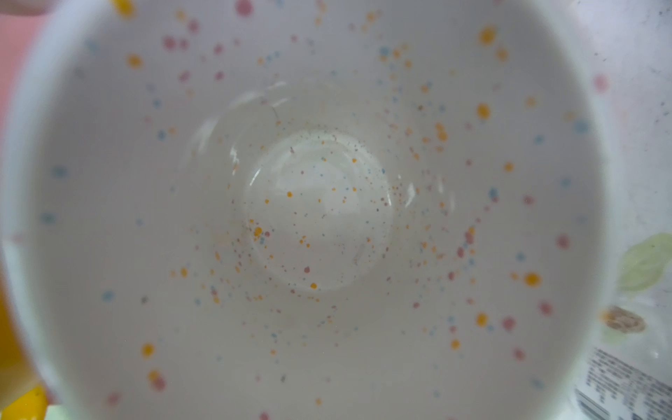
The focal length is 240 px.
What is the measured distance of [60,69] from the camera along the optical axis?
0.144 ft

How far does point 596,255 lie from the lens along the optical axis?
0.164 feet

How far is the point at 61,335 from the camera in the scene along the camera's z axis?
4.2 centimetres

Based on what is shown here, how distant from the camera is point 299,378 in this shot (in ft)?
0.24

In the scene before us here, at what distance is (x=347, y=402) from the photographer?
0.06m

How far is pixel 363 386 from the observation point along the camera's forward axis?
0.07 metres

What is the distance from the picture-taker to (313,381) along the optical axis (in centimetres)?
7.0

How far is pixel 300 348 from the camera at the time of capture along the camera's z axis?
8.0cm

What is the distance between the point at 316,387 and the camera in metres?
0.07
